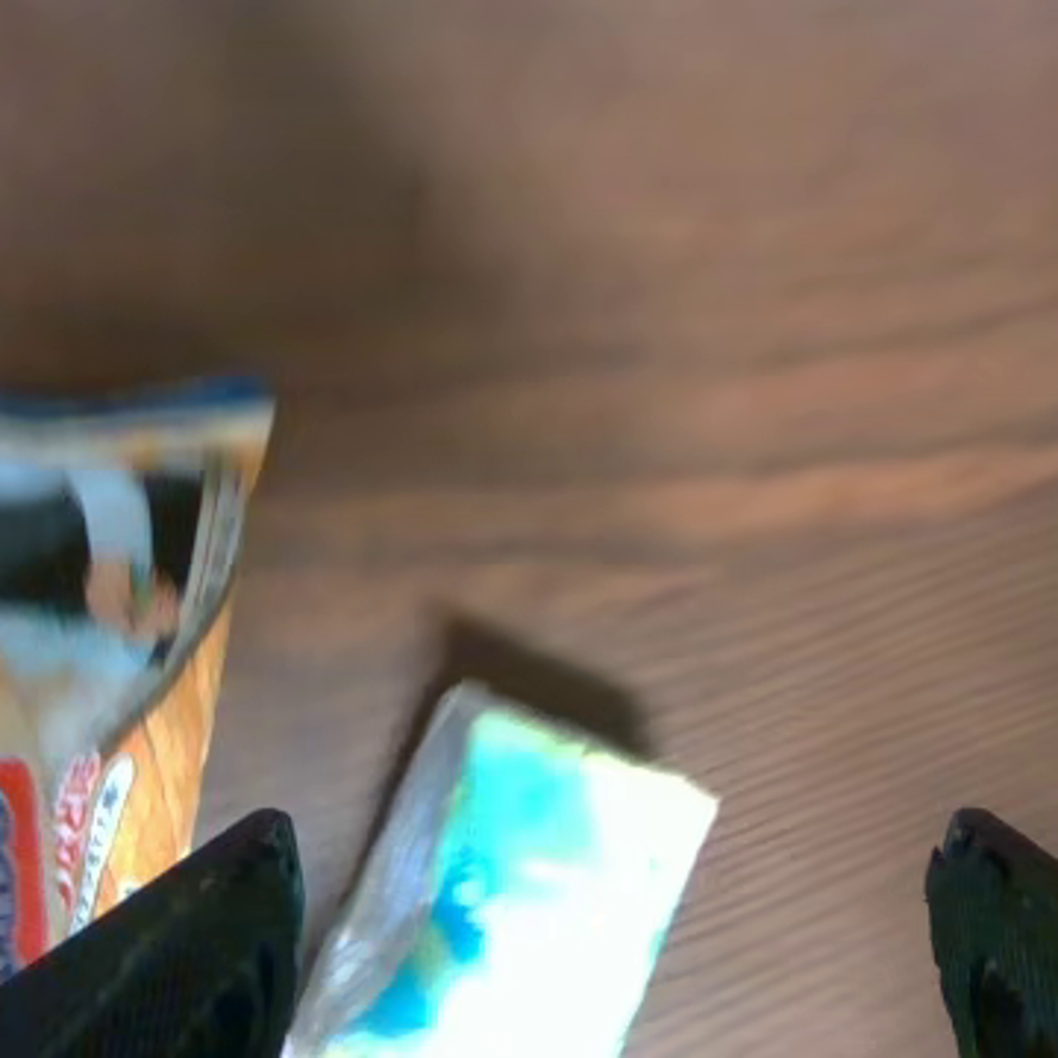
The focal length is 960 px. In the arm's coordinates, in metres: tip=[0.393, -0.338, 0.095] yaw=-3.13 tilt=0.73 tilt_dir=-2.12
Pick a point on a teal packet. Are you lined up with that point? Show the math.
Teal packet: at (495, 941)
Where the gripper would land, going straight down: (399, 777)
Offset right in the picture ≈ 0.012 m
Offset up in the picture ≈ -0.024 m
Picture right, in the arm's axes = (cos(yaw), sin(yaw)) = (cos(-3.13), sin(-3.13)) = (-1.000, -0.012)
Picture up, in the arm's axes = (-sin(yaw), cos(yaw)) = (0.012, -1.000)
Move = offset right × picture right + offset up × picture up = 0.012 × (-1.000, -0.012) + (-0.024) × (0.012, -1.000) = (-0.012, 0.024) m
New position = tip + move = (0.393, -0.338) + (-0.012, 0.024) = (0.381, -0.314) m
Distance to move = √((-0.012)² + 0.024²) = 0.027 m
Lined up (within 0.02 m)? 0.027 ≥ 0.02, so no
